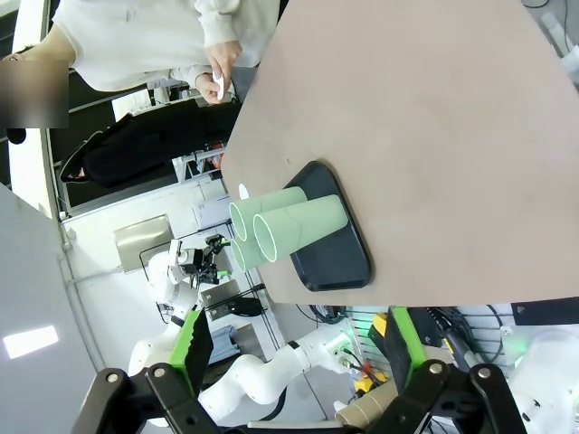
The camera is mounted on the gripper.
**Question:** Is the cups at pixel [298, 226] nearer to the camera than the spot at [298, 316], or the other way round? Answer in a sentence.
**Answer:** Between the cups at pixel [298, 226] and the spot at [298, 316], the nearer to the camera turns out to be the cups at pixel [298, 226].

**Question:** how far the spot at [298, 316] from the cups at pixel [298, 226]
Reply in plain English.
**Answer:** Straight-line distance, the spot at [298, 316] to the cups at pixel [298, 226]: 11.0 feet.

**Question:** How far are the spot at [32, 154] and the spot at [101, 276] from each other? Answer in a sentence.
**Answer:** Going straight from the spot at [32, 154] to the spot at [101, 276] covers 6.2 feet.

